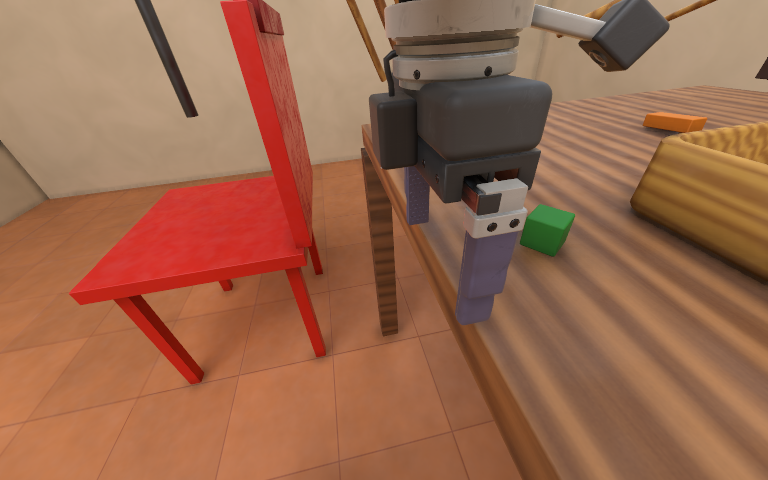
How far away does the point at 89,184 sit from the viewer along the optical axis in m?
2.297

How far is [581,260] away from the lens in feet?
0.822

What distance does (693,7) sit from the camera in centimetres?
43.3

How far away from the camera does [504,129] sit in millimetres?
118

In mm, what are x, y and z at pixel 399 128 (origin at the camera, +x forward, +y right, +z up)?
(149, 8, 59)

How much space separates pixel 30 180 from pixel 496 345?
3.510 m

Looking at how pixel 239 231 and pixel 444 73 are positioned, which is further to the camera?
pixel 239 231

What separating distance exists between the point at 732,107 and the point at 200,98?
8.942 feet

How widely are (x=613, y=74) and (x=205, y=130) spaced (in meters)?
2.957

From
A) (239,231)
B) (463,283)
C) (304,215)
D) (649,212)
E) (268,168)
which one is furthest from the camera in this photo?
(268,168)

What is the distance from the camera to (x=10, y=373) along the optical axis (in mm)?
1027

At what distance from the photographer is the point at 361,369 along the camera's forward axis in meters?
0.958

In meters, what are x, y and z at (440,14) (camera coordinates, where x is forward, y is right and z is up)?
(0.113, 0.023, 0.091)

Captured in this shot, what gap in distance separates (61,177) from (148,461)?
263.4 centimetres

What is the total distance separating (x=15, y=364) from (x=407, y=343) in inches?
57.89

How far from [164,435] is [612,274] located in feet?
3.817

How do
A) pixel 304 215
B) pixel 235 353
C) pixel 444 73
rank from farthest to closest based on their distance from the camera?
1. pixel 235 353
2. pixel 304 215
3. pixel 444 73

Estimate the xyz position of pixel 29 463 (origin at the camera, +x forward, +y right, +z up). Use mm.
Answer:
(793, -998, -629)

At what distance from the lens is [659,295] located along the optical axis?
21.4 cm

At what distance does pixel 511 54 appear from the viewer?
129 millimetres

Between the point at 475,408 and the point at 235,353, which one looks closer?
the point at 475,408

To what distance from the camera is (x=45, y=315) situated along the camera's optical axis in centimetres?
125.1

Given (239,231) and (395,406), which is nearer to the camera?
(239,231)
